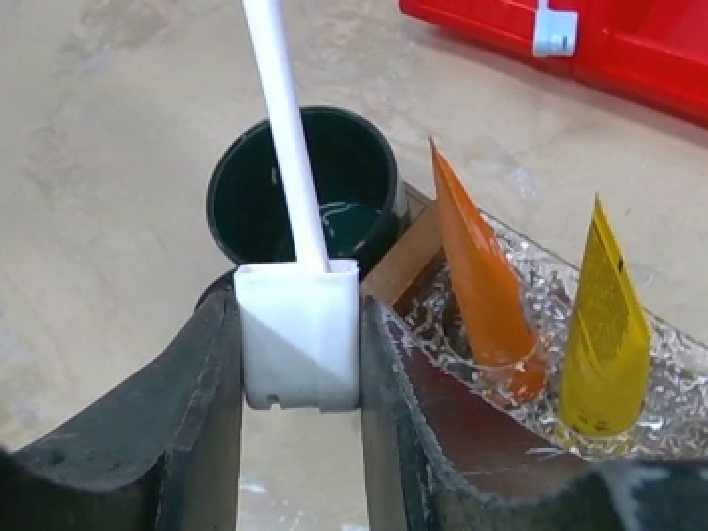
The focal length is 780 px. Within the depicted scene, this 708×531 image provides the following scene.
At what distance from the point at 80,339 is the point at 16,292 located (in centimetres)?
6.7

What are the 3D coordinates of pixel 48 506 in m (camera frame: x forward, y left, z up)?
(0.043, 0.017, -0.013)

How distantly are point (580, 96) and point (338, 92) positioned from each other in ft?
0.500

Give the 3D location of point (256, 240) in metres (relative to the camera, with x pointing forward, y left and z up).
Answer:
(0.388, 0.049, 0.013)

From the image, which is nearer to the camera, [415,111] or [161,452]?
[161,452]

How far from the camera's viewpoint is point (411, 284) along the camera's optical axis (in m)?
0.322

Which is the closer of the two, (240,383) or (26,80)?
(240,383)

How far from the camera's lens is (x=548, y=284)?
0.318 meters

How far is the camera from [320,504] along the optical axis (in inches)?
15.68

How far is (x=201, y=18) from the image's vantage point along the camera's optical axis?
1.883 ft

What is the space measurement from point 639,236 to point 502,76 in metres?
0.135

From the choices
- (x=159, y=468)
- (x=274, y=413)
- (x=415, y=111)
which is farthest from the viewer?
(x=415, y=111)

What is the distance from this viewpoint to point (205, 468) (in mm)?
84

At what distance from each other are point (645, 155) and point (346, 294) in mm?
347

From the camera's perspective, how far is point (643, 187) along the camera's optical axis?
16.91 inches

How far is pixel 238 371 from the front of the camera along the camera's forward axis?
12.5 centimetres

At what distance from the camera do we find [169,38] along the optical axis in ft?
1.884

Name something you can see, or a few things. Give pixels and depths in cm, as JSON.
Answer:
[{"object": "dark green cup", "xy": [258, 179], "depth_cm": 38.4}]
